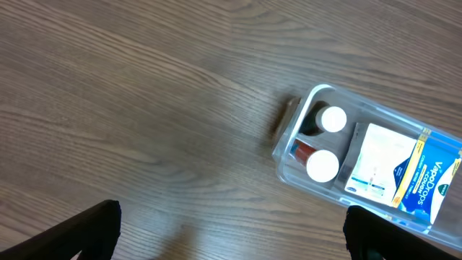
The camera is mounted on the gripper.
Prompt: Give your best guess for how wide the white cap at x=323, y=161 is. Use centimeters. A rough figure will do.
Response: 3 cm

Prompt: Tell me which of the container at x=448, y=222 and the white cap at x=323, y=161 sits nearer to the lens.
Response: the white cap

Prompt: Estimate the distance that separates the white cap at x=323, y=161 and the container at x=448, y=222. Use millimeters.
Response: 360 mm

